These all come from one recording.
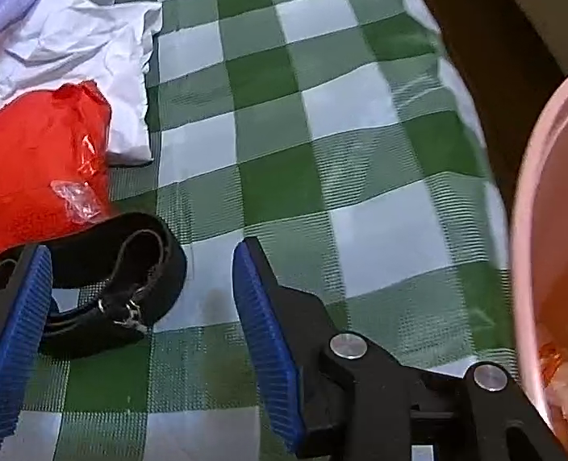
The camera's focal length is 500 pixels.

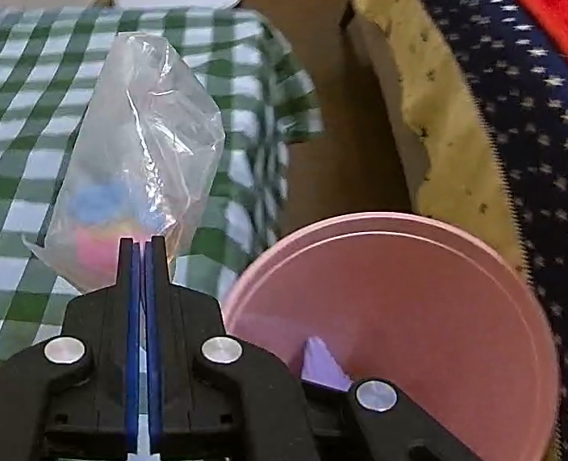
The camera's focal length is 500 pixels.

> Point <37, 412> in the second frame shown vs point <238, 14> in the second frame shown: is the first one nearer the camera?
yes
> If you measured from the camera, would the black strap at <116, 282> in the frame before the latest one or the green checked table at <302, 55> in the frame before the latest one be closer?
The black strap is closer to the camera.
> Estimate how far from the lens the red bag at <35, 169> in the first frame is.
Approximately 5.9 in.
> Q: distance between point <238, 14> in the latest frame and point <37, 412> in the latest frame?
Around 23.0 in, point to point.
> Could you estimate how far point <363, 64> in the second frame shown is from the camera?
47.5 in from the camera.
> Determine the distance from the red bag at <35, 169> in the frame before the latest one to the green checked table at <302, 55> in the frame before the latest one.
Around 4.5 in, point to point.
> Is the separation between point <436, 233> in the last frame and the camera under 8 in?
no
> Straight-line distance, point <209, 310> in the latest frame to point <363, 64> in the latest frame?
approx 47.5 in
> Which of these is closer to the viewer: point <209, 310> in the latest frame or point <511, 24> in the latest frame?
I'd say point <209, 310> in the latest frame.
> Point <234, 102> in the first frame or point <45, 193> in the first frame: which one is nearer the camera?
Closer: point <45, 193> in the first frame
